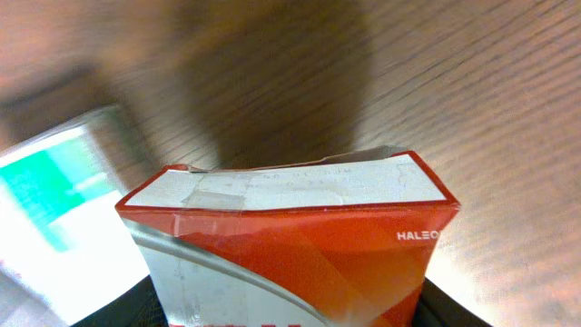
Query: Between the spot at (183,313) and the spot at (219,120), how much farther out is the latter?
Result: About 4.2 cm
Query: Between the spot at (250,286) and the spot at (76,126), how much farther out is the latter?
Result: About 4.6 cm
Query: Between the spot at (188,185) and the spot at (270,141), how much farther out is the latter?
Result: About 4.1 cm
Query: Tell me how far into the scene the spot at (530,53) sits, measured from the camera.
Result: About 9.4 cm
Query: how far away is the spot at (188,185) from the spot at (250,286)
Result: About 2.7 cm
